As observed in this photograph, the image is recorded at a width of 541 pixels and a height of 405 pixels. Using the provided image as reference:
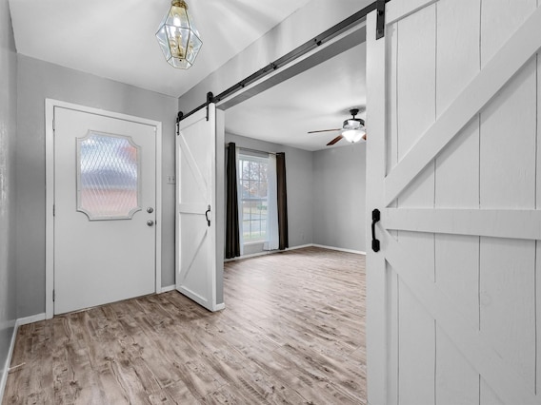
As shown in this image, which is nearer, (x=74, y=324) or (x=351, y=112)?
(x=74, y=324)

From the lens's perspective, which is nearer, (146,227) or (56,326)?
(56,326)

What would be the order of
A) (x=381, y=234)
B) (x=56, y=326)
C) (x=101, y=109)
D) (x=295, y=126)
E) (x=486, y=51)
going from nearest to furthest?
(x=486, y=51) < (x=381, y=234) < (x=56, y=326) < (x=101, y=109) < (x=295, y=126)

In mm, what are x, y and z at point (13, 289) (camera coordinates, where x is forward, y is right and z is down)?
(2300, -2154, 734)

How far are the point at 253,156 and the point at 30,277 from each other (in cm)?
399

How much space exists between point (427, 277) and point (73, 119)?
338 centimetres

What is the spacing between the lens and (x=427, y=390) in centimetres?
113

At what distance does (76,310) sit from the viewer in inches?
109

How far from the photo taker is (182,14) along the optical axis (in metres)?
1.80

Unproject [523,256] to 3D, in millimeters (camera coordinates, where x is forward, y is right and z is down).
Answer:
(893, 898, 191)

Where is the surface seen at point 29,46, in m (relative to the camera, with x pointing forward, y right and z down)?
(2.41, -2.13, -1.39)

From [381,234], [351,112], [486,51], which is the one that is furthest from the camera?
[351,112]

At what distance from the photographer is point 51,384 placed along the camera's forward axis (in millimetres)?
1695

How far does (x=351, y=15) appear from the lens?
1.46m

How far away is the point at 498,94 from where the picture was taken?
3.10 ft

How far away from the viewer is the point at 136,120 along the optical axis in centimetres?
313

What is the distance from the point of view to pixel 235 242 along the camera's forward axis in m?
5.16

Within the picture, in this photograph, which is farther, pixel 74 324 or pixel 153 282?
pixel 153 282

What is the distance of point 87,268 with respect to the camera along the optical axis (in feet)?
9.30

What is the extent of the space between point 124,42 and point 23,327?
2.70 meters

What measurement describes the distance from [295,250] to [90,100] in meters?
4.70

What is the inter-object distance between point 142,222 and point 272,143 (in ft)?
11.7

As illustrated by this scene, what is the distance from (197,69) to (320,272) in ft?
10.9
